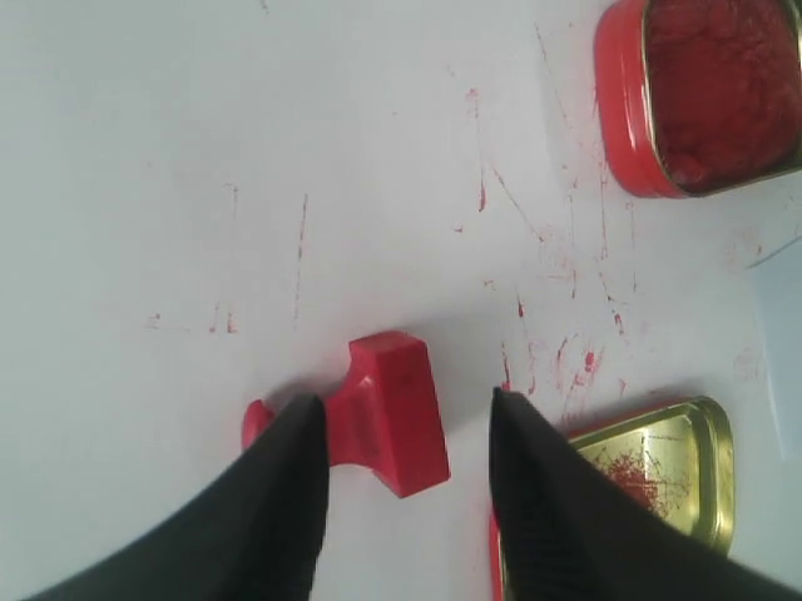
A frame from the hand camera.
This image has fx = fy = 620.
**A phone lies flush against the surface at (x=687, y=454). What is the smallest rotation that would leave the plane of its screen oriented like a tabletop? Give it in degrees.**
2

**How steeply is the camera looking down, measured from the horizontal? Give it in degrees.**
58

